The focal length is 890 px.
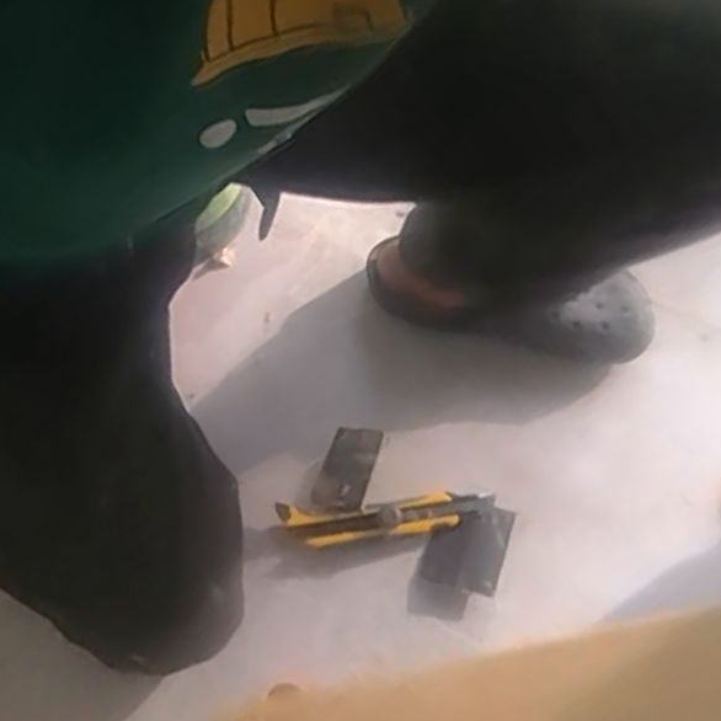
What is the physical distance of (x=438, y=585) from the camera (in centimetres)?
74.9

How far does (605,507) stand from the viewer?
777 millimetres

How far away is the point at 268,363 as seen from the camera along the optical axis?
83.6 cm

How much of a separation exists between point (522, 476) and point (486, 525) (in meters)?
0.055

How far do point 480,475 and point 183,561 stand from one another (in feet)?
0.900

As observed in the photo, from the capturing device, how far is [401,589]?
75.1cm

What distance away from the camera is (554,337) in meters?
0.817

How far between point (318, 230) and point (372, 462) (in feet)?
0.829

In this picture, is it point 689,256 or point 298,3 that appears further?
point 689,256

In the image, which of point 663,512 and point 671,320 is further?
point 671,320

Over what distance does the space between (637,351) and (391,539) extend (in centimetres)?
27.9

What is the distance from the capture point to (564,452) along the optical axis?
31.38 inches

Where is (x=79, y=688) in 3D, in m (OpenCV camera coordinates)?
(-0.235, 0.274, 0.732)

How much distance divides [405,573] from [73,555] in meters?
0.283

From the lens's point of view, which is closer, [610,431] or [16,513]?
[16,513]

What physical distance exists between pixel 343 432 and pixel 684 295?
0.361 m

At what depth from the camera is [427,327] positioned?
2.641 ft

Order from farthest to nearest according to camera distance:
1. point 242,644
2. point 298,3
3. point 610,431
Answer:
point 610,431 > point 242,644 > point 298,3

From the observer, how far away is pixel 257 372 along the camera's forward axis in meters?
0.832

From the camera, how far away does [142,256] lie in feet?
1.945

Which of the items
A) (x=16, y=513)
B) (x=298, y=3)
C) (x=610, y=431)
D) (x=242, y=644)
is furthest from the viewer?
(x=610, y=431)

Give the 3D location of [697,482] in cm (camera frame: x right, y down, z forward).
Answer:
(29.5, 10.7, 79.0)

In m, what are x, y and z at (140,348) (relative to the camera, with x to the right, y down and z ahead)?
(-0.154, -0.008, 0.617)
